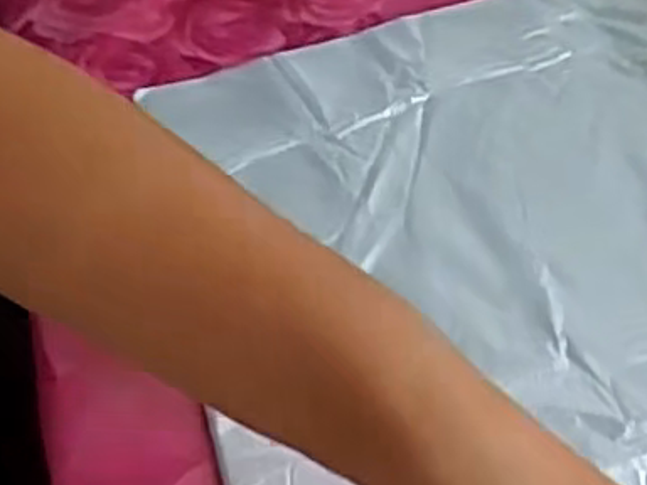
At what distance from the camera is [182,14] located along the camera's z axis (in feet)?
1.948

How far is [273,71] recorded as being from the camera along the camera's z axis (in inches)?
21.58

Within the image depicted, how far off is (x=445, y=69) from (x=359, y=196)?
0.092 meters

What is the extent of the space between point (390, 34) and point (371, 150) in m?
0.082

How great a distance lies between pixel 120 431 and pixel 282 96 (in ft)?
0.642

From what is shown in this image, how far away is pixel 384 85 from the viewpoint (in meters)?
0.535

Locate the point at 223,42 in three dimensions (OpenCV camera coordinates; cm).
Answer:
(-5.4, -10.9, 58.5)

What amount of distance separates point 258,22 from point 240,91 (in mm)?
61

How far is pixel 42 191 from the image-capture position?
0.336 meters

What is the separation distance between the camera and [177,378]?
12.85 inches

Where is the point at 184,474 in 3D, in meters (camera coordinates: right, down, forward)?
(-0.052, 0.088, 0.412)

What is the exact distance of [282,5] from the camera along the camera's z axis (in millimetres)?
593

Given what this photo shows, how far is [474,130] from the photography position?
1.683ft

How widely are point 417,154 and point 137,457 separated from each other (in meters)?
0.193

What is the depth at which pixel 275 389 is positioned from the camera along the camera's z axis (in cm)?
30.6

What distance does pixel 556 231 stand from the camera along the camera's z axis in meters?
0.467

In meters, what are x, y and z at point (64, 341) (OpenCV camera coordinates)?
(-0.106, 0.041, 0.450)
